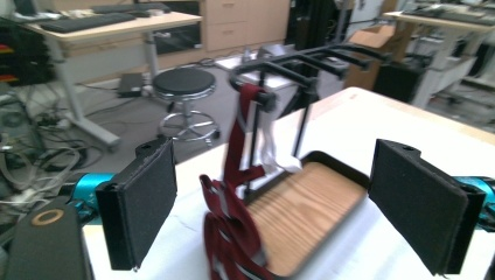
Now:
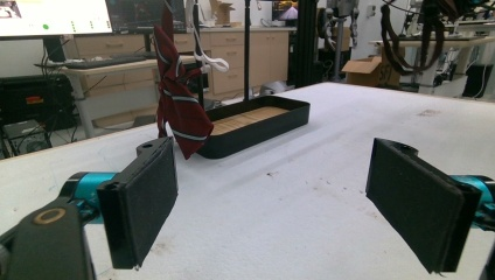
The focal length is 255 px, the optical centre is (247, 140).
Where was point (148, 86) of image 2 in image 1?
[137, 46]
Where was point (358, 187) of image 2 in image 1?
out of view
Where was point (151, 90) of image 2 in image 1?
[140, 50]
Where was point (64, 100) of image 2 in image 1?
[37, 52]
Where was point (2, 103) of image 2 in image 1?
out of view
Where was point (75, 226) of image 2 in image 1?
on the gripper
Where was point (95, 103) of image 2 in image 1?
[76, 65]
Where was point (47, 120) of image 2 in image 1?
[18, 73]
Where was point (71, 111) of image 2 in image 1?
[47, 64]
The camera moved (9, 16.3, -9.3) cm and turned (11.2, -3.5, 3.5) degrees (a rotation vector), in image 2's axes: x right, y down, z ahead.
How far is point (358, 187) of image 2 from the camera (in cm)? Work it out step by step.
Match in image 1: out of view, so can't triangulate
Estimated depth ≈ 24.0 cm
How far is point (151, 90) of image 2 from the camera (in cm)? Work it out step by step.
Match in image 1: (140, 50)
Lens distortion: small
Without the rotation = (140, 50) rotated by (-11.2, 3.5, -3.5) degrees = (159, 110)
Shift in y = 110 - 90 = 20 px
Pixels from centre = 110 - 140 = -30 px
Depth = (focal length · move down - pixels from centre · move ahead) / shift = (255 · 16.3 - (-30) · (-9.3)) / 20 = (4156.5 - 279) / 20 = 3877.5 / 20 = 193.9 cm
